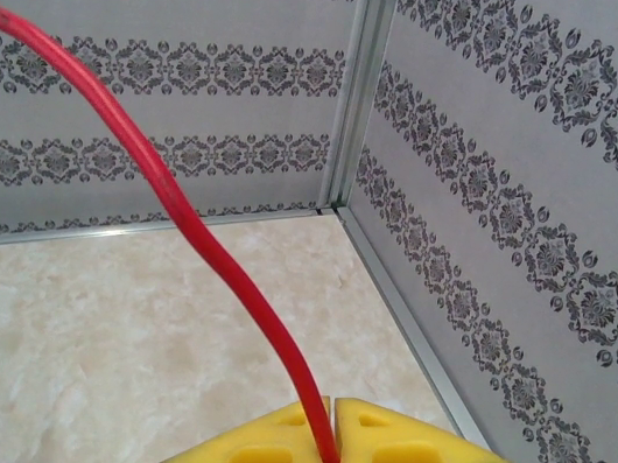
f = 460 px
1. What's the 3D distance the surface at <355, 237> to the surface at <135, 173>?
0.346 metres
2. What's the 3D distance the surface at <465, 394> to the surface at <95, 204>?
0.585 metres
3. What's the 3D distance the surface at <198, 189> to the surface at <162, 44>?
0.227 metres
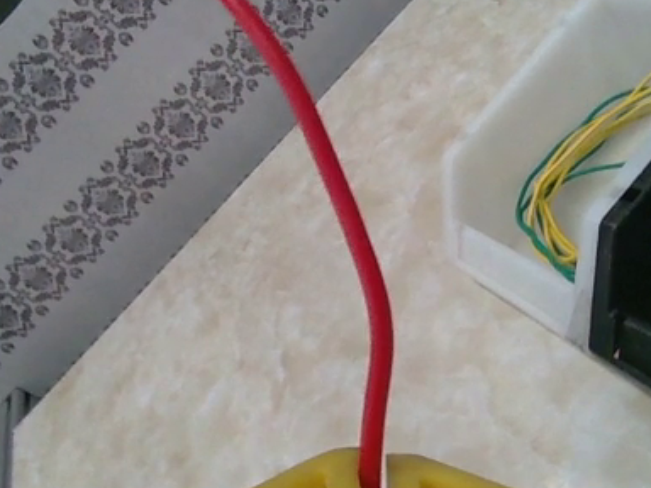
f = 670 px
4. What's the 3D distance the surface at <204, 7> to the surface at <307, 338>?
0.422 metres
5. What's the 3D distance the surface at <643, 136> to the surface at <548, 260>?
0.110 metres
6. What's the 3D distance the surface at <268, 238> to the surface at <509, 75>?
0.258 metres
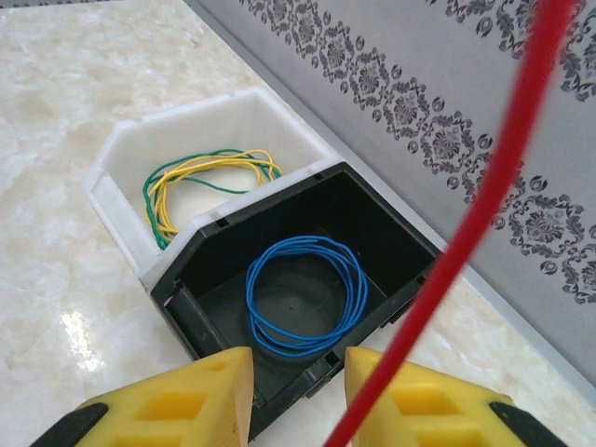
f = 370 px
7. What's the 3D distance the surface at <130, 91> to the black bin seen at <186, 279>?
0.291 metres
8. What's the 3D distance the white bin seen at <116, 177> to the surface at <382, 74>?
0.294 metres
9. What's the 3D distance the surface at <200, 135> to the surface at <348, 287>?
0.194 metres
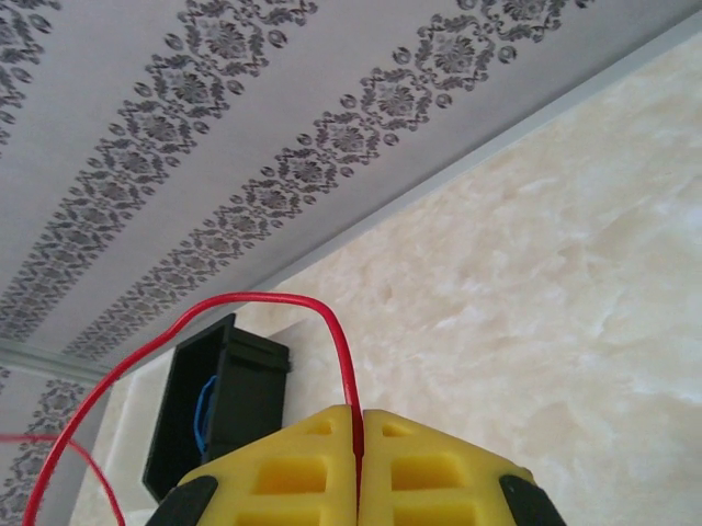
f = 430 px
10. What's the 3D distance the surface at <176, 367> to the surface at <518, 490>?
0.465 metres
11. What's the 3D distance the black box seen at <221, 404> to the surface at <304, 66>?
0.293 metres
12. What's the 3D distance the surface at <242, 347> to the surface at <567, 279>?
0.283 metres
